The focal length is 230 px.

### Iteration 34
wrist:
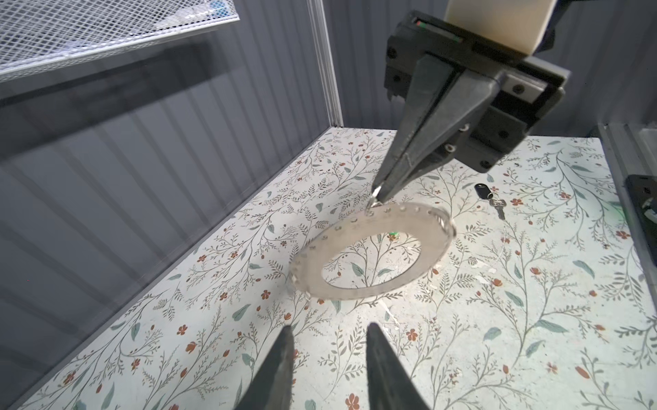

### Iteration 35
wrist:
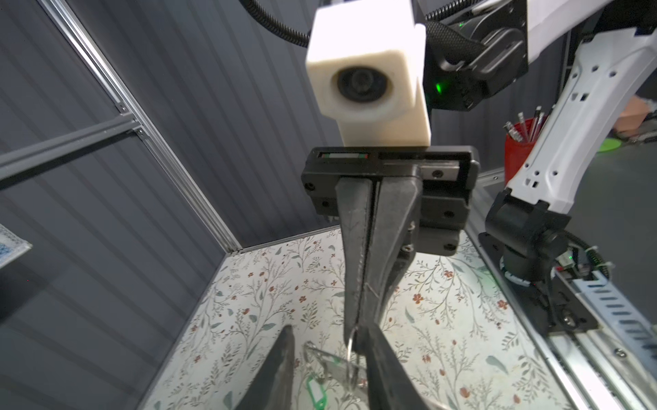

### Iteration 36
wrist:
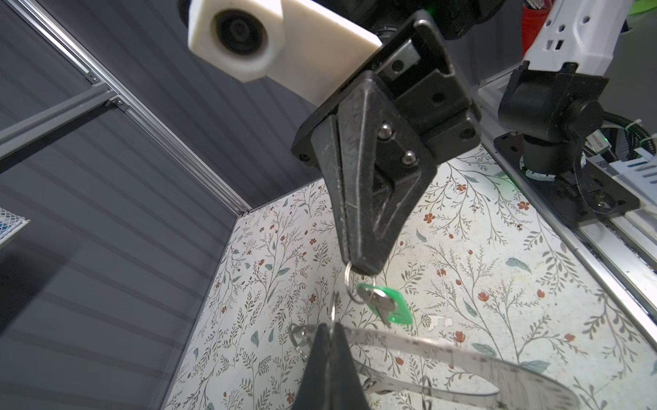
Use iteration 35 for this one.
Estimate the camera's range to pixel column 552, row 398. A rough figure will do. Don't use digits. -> twenty-eight centimetres
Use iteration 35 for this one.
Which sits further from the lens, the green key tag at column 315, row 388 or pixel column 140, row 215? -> pixel column 140, row 215
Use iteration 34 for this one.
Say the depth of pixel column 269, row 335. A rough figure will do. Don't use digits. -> thirty-four centimetres
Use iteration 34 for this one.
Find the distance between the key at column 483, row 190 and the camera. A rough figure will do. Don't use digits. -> forty-six centimetres
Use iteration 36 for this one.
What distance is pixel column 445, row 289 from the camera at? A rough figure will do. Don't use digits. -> thirty-two centimetres
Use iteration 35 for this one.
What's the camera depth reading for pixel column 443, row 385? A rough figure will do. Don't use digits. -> thirty-two centimetres
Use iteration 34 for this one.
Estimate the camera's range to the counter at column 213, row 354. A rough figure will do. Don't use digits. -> thirty-four centimetres
